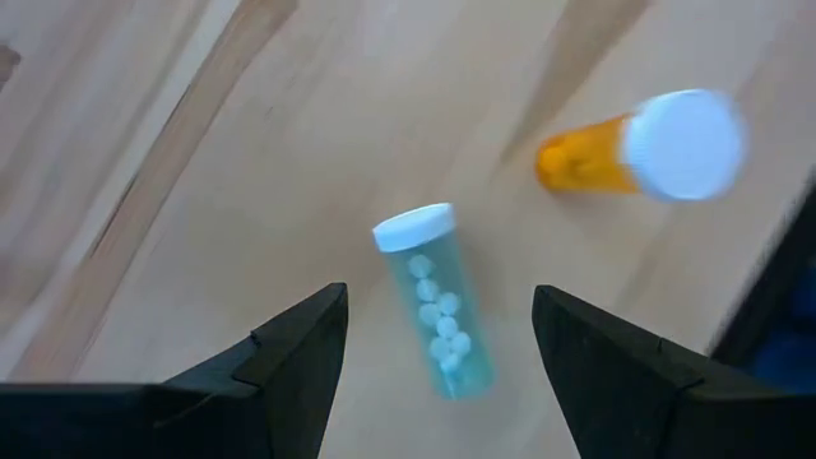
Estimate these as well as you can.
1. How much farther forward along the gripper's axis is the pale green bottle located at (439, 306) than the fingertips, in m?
0.030
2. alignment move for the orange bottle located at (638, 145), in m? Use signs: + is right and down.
(0.043, -0.042)
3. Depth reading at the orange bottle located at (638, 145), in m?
0.097
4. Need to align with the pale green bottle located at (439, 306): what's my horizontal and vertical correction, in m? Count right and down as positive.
(0.000, 0.018)
